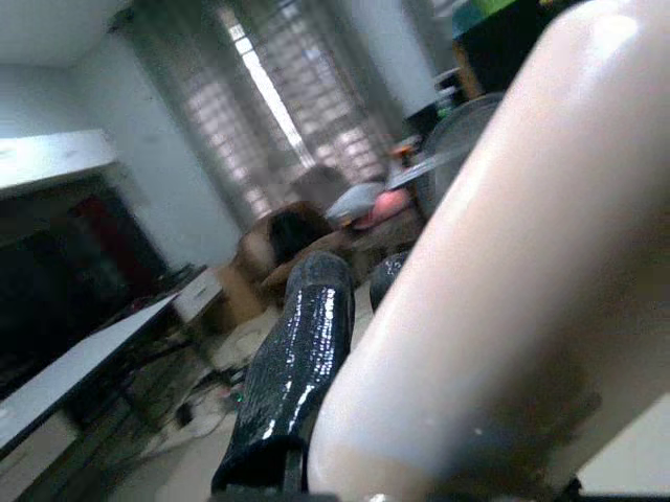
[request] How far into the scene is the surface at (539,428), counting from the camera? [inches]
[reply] 2.6 inches
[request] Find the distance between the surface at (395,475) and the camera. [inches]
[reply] 2.7 inches
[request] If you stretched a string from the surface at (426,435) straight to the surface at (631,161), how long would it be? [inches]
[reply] 1.9 inches
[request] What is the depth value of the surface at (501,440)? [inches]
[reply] 2.6 inches
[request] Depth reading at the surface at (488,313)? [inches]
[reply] 2.4 inches
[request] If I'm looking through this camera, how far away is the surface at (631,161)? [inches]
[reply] 2.0 inches
